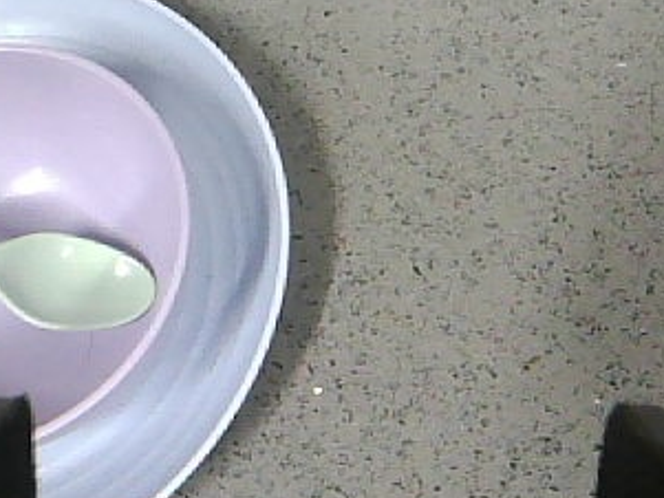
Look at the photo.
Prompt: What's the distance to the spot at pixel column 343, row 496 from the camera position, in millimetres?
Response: 349

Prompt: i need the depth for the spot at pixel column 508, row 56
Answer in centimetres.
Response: 40.5

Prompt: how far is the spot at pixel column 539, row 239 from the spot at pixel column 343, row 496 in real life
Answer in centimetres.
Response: 11.0

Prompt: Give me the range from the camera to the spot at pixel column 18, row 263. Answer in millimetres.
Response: 355

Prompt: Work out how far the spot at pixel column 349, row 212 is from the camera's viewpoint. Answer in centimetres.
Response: 38.7

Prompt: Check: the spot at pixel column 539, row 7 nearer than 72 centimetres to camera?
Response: yes

